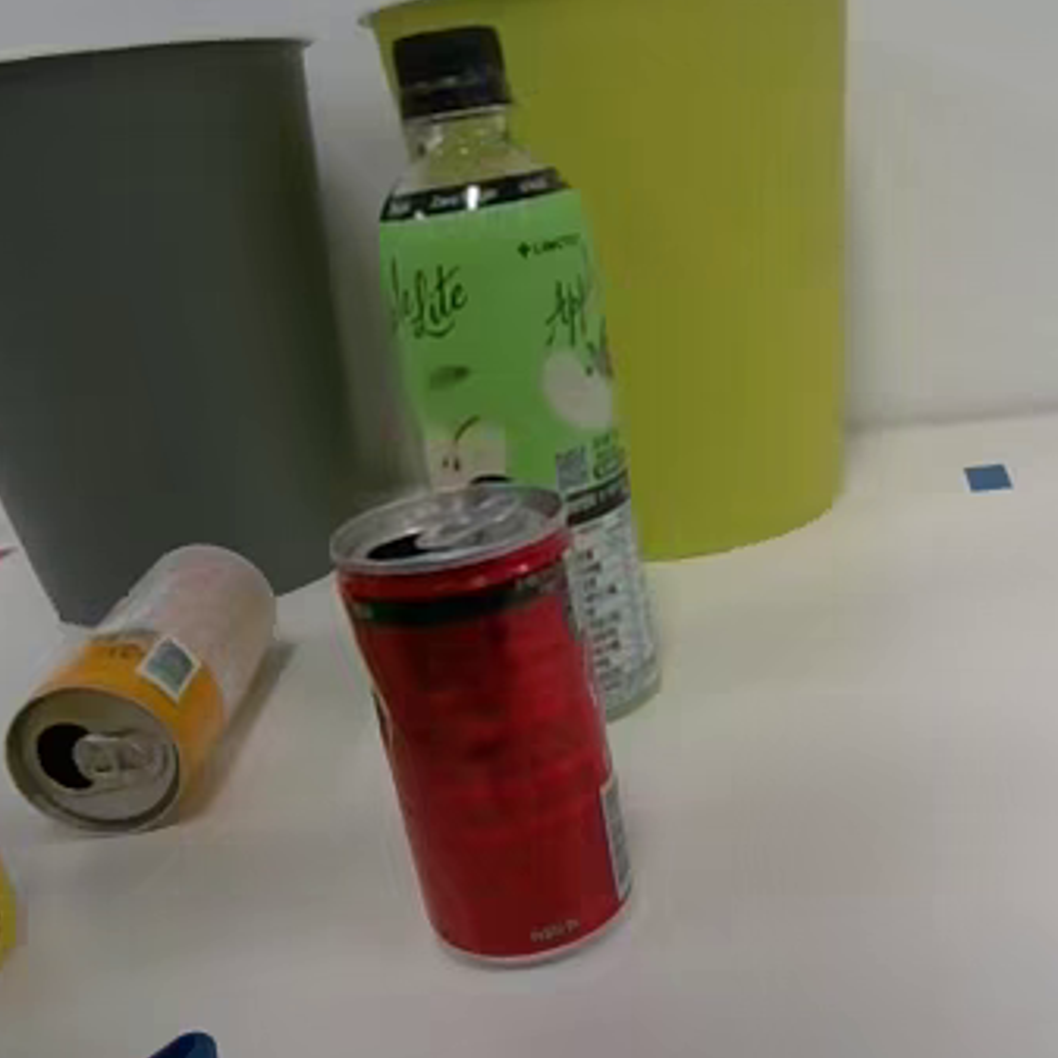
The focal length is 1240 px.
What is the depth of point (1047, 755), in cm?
35.6
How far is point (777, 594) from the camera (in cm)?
49.0
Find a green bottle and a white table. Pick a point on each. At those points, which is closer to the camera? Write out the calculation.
Green bottle: at (510, 372), depth ≈ 34.9 cm
White table: at (962, 949), depth ≈ 28.5 cm
Depths: 28.5 < 34.9
Closer to the camera: white table
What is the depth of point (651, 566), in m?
0.539
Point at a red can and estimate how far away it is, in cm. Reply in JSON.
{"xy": [491, 729], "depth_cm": 26.6}
